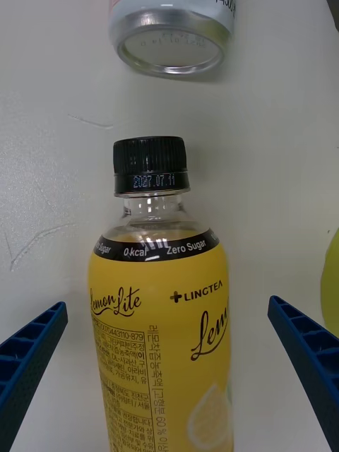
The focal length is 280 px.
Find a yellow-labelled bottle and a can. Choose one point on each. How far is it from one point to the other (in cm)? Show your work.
Yellow-labelled bottle: pixel (161, 332), depth ≈ 9.8 cm
Can: pixel (171, 39), depth ≈ 10.5 cm
Difference in the image plane ≈ 11.0 cm
Depth difference = 10.5 - 9.8 = 0.7 cm
Distance = √(difference in the image plane² + depth difference²) = √(11.0² + 0.7²) = 11.0 cm
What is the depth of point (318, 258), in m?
0.19
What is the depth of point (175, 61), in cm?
12.5
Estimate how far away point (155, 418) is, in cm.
10.6
